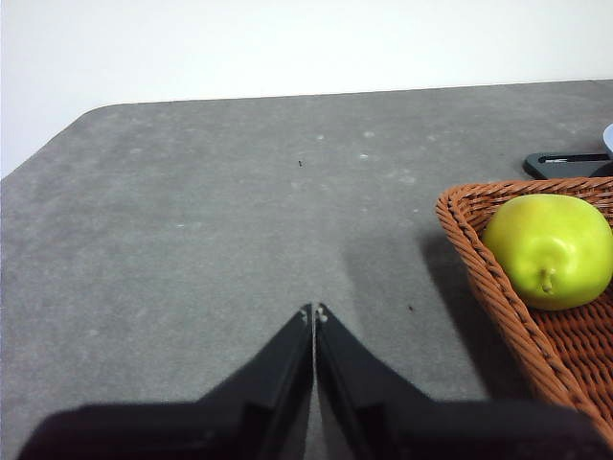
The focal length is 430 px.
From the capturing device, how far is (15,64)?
0.666 meters

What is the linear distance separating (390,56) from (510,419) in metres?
0.724

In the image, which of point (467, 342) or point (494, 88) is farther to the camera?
point (494, 88)

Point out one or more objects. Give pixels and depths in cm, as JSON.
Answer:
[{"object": "green pear-like fruit", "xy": [548, 249], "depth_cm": 23.5}, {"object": "brown wicker basket", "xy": [479, 260], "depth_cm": 24.1}]

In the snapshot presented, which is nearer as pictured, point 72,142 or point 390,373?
point 390,373

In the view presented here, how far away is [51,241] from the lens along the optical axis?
388 mm

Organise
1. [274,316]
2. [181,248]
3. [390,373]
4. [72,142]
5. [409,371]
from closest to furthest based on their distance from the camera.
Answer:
1. [390,373]
2. [409,371]
3. [274,316]
4. [181,248]
5. [72,142]

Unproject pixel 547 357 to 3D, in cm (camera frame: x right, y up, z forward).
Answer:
(10.1, -5.5, 18.9)

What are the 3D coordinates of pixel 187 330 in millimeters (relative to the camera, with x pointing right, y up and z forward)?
(-85, -67, 292)

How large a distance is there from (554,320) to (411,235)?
13.5cm

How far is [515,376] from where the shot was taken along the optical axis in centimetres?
25.3

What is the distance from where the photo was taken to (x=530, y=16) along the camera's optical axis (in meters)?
0.684

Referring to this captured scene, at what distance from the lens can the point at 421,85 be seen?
0.734 metres

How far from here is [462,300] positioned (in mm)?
307

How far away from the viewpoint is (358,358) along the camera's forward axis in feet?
0.313

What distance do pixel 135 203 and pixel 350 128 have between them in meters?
0.299

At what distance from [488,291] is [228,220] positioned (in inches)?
9.95

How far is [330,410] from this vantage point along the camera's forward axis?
0.098m
